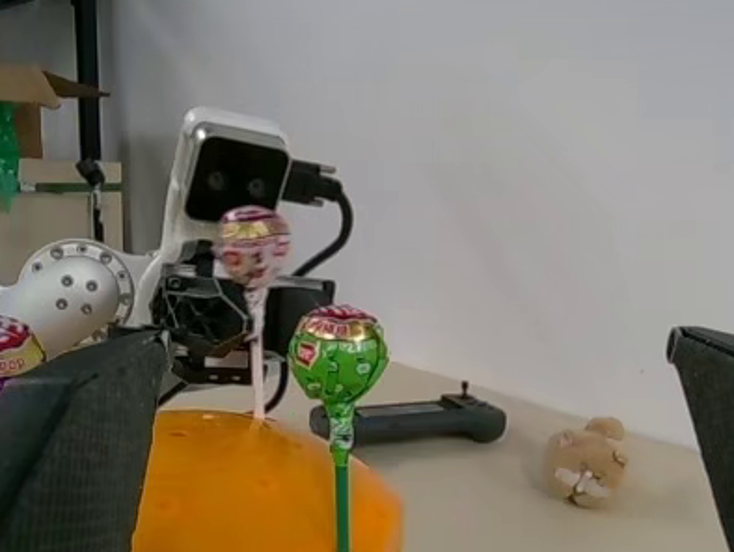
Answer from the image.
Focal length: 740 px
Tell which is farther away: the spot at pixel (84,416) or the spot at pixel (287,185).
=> The spot at pixel (287,185).
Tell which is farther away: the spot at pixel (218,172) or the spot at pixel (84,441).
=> The spot at pixel (218,172).
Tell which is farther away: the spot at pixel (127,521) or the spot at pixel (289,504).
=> The spot at pixel (289,504).
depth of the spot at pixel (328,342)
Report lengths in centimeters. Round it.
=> 20 cm.
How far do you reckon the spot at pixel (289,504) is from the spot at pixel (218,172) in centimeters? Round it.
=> 17 cm.
